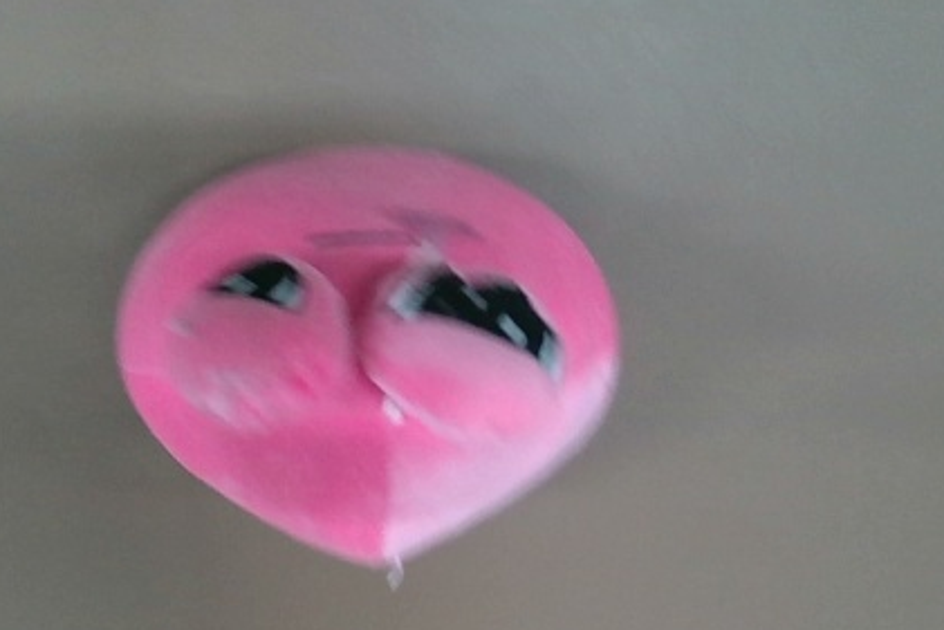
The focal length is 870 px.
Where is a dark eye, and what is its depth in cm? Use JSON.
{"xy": [494, 308], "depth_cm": 25.3}
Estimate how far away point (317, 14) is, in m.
0.352
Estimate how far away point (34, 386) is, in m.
0.414
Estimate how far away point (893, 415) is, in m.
0.412
